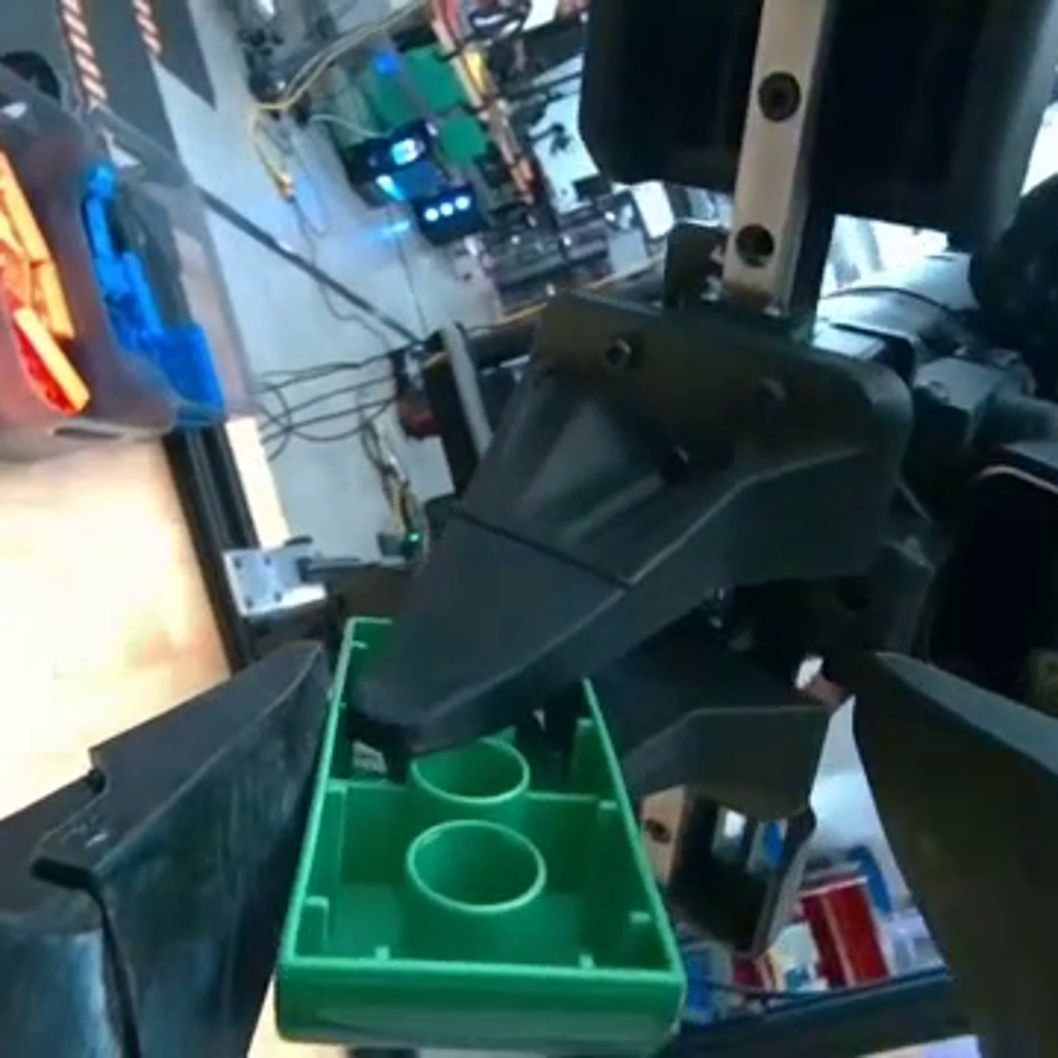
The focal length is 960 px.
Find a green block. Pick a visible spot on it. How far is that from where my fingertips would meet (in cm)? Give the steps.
Where the fingertips would meet: pixel (595, 706), depth ≈ 11.0 cm
Green block: pixel (477, 927), depth ≈ 8.2 cm
Ahead = object depth - fingertip depth = 8.2 - 11.0 = -2.8 cm
Right of the fingertips ≈ -1.3 cm
Down from the fingertips ≈ 1.4 cm
Total distance = √(ahead² + right² + down²) = √((-2.8)² + (-1.3)² + 1.4²) = 3.4 cm
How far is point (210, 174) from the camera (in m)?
3.186
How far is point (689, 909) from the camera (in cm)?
20.2
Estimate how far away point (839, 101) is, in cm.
13.4
